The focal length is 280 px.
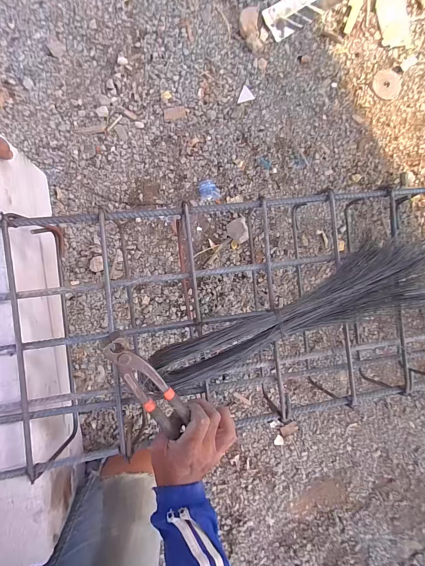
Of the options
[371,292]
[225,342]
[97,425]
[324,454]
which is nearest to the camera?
[225,342]

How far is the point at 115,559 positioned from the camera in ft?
1.325

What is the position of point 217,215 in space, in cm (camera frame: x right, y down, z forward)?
(1.2, -15.4, 64.3)

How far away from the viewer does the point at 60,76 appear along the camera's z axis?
596 mm

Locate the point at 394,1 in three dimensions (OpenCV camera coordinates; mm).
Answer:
(453, -703, 707)

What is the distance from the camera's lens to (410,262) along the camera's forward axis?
421 mm

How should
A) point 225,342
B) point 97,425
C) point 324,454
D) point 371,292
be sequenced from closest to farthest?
point 225,342 < point 371,292 < point 97,425 < point 324,454

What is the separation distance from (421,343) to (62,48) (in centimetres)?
107.2

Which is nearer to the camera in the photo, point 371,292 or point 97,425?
point 371,292

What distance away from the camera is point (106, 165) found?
1.980 feet

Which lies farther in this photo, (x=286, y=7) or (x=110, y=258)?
(x=286, y=7)

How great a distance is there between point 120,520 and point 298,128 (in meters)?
0.847

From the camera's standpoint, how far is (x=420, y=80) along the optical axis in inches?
28.34

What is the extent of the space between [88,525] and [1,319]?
344mm

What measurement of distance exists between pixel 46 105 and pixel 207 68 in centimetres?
35.6

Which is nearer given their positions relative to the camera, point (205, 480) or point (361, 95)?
point (205, 480)

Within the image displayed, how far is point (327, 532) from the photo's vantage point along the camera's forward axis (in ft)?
2.143

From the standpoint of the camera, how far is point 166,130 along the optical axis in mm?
624

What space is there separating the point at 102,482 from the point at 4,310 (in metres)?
0.332

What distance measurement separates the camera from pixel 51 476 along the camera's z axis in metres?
0.426

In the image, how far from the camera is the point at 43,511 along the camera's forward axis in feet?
1.266

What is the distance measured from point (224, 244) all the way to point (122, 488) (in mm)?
488

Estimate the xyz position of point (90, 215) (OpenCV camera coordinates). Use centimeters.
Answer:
(-25.6, -14.2, 59.6)
